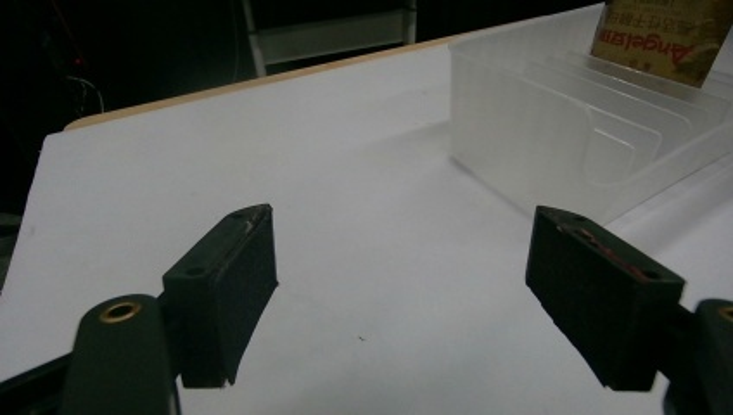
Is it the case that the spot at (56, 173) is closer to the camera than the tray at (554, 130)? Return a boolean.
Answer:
False
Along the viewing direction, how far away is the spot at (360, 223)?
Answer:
Approximately 26.2 cm
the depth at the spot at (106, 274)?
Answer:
Approximately 23.3 cm
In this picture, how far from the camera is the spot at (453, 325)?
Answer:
Approximately 19.8 cm
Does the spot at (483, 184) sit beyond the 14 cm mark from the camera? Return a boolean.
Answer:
True
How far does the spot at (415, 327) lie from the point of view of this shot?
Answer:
Approximately 19.9 cm
